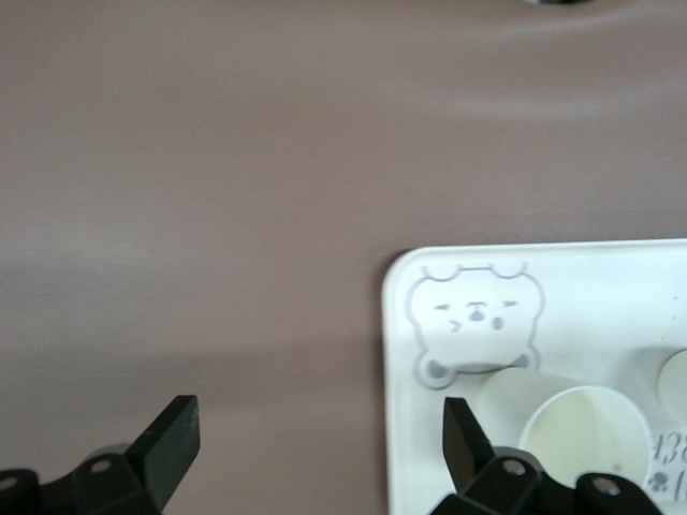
How far ahead of your fingertips is the cup at pixel 671,385, counting only the way the gripper faces (m)?
0.132 meters
To center the gripper on the cup at pixel 671,385, go left or right?
Right
How far forward, along the gripper's axis, is the tray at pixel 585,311 from the tips of the jaws (m)?
0.144 meters
Is the tray leftward or rightward of the gripper?
Right
For the tray, give the up-or-down offset from the gripper's boresight in the wrist image. In m, please.
Up 0.013 meters
